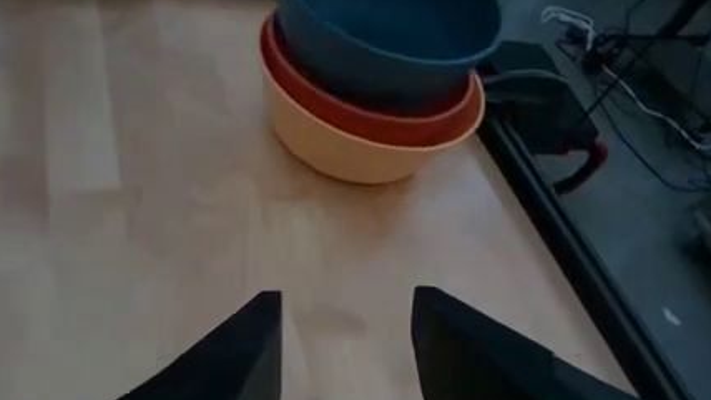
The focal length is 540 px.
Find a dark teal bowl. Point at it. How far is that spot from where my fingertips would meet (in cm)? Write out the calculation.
Where the fingertips would meet: pixel (345, 308), depth ≈ 10.9 cm
Dark teal bowl: pixel (391, 7), depth ≈ 40.2 cm
Forward = object depth - fingertip depth = 40.2 - 10.9 = 29.3 cm
Right of the fingertips ≈ 6.3 cm
Down from the fingertips ≈ -17.6 cm
Total distance = √(forward² + right² + down²) = √(29.3² + 6.3² + (-17.6)²) = 34.8 cm
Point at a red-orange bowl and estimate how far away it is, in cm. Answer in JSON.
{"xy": [306, 93], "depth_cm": 35.7}
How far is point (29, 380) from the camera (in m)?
0.265
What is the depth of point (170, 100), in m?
0.410
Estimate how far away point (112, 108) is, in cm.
39.0
